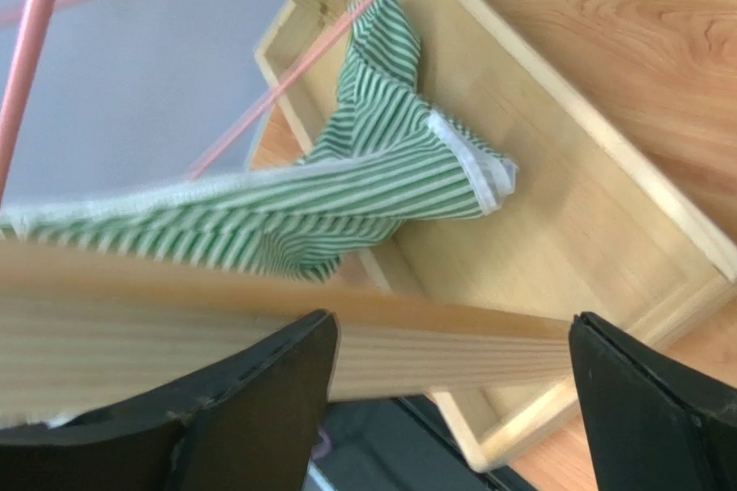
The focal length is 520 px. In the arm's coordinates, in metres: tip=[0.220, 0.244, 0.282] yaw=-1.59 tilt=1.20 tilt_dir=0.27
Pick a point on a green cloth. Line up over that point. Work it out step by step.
Green cloth: pixel (397, 167)
Going straight down, the gripper lands at: (678, 349)
Offset right in the image ≈ -0.172 m
Offset up in the image ≈ 0.146 m
Image right, in the arm's axes = (cos(yaw), sin(yaw)) = (cos(-1.59), sin(-1.59)) = (-0.019, -1.000)
Image up, in the arm's axes = (-sin(yaw), cos(yaw)) = (1.000, -0.019)
Move = offset right × image right + offset up × image up = -0.172 × (-0.019, -1.000) + 0.146 × (1.000, -0.019) = (0.149, 0.169) m
Target = tip + move = (0.220, 0.244) + (0.149, 0.169) = (0.369, 0.413) m
Distance to move = √(0.149² + 0.169²) = 0.225 m
Lined up to begin with (within 0.02 m)? 0.225 ≥ 0.02, so no
